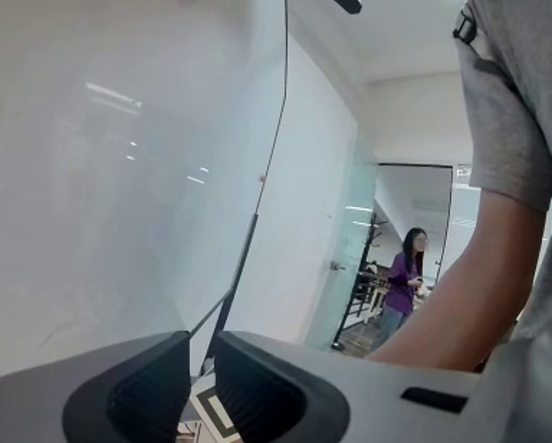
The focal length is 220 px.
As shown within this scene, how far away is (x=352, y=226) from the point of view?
2.298m

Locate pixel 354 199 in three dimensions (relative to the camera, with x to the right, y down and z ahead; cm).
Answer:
(79.9, -22.3, 226.1)

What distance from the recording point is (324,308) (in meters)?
2.047

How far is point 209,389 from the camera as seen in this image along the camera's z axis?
165mm

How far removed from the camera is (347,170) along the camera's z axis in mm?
2076

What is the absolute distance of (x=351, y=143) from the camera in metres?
2.165

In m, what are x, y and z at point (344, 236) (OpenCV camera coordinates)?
(0.656, 0.141, 2.139)

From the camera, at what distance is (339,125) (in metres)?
1.906

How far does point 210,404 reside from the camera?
6.34 inches

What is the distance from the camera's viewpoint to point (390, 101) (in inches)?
103.49

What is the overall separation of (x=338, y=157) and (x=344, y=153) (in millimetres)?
159

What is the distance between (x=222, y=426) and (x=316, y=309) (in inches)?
74.95

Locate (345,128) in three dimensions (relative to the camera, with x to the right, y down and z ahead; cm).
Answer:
(68.8, -86.5, 203.7)

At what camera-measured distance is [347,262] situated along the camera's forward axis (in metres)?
2.319
